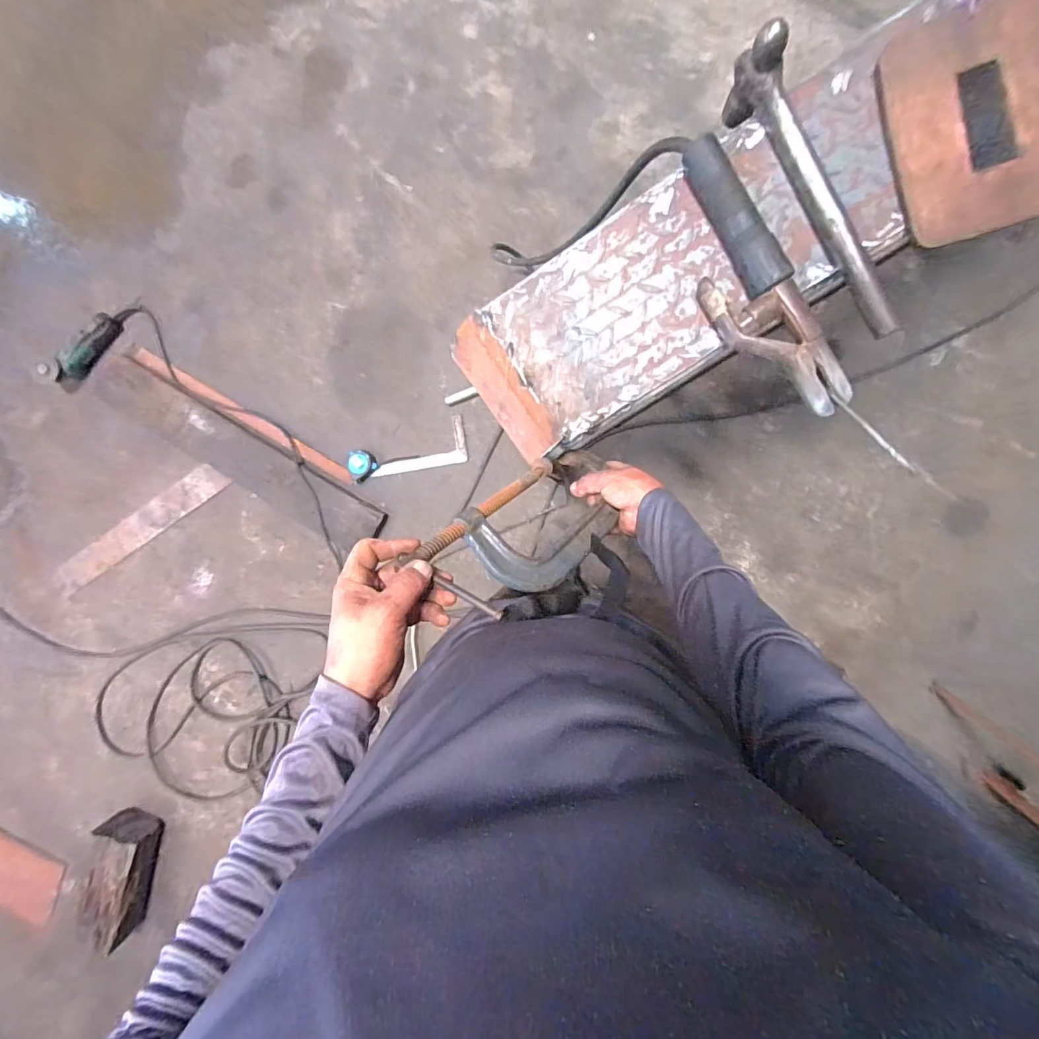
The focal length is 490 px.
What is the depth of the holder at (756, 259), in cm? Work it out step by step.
Opposite edges: (682, 152), (831, 415)
True size ~ 32.5 cm
Size in pixels = sqrt((831 - 682)**2 + (415 - 152)**2) = 302 px
Depth = focal length * true size / size in pixels = 490 * 32.5 / 302 = 52.7 cm
